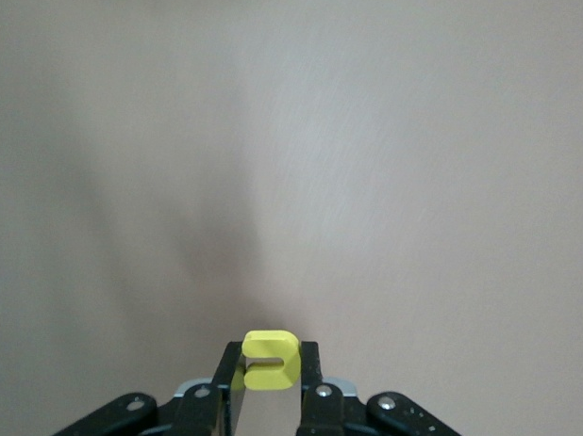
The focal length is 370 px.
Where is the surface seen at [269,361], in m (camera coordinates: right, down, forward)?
(-0.009, 0.060, 0.151)

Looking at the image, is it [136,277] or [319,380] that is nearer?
[319,380]

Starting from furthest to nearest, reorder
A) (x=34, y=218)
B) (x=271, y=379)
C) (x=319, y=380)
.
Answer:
(x=34, y=218) → (x=271, y=379) → (x=319, y=380)

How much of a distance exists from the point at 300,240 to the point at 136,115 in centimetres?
10.9

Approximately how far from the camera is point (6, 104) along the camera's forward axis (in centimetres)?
18.6

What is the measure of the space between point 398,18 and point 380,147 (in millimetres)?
71

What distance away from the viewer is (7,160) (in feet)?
0.613

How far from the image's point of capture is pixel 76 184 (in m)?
0.190

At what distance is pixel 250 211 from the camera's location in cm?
19.8

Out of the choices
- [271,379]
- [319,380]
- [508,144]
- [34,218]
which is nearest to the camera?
[319,380]

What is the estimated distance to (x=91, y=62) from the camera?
18.8cm

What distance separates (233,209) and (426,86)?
5.01 inches

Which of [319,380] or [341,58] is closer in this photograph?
[319,380]

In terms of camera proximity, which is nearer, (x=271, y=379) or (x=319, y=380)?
(x=319, y=380)

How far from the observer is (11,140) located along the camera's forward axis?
18.7cm

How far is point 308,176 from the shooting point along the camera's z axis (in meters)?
0.200

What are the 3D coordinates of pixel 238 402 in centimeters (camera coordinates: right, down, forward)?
(-2.1, 7.4, 14.5)

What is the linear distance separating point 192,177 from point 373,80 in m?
0.111

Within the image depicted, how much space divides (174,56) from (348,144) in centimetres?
10.3

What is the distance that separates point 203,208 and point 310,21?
0.116 meters

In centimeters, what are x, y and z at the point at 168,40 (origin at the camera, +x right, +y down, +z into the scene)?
(-6.4, -9.2, 19.1)

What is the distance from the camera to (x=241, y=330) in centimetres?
20.1

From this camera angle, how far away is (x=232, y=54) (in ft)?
0.636
